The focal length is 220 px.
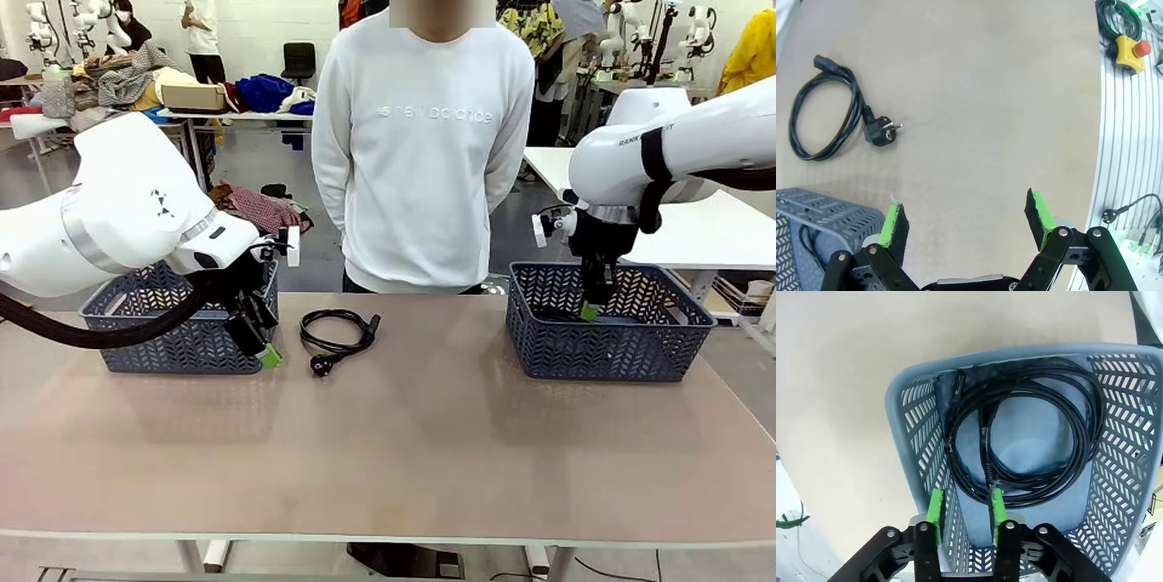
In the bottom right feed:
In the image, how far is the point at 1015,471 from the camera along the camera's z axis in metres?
0.286

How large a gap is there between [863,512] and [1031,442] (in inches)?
11.09

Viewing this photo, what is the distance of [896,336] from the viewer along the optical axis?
8.87 inches

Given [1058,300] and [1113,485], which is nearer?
[1058,300]

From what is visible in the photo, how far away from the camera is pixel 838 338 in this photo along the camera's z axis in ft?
0.725

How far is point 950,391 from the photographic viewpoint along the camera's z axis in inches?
9.61

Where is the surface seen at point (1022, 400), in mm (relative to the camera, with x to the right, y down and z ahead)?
(63, -48, 252)

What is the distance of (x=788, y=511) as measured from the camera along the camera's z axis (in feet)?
1.489

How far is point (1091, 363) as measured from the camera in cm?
23.1

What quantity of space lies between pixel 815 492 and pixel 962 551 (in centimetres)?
26.5

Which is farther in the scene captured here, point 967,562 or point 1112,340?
point 967,562

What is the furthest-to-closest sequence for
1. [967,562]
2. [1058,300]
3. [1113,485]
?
1. [967,562]
2. [1113,485]
3. [1058,300]

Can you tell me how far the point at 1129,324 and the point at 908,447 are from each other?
31.7cm

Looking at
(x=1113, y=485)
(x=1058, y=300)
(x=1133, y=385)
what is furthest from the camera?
(x=1113, y=485)

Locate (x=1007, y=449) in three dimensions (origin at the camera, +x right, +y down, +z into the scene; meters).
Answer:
(0.049, 0.010, 0.274)

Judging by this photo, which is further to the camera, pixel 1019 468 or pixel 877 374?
pixel 1019 468

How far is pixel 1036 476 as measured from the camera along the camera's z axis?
0.283 metres

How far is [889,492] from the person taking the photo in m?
0.303

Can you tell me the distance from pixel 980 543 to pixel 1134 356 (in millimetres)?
334

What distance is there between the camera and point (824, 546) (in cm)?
156.3

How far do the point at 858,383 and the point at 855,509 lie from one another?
20.3cm

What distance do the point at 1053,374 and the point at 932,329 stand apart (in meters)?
0.144

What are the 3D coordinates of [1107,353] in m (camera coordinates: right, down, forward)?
(0.096, -0.061, 0.122)
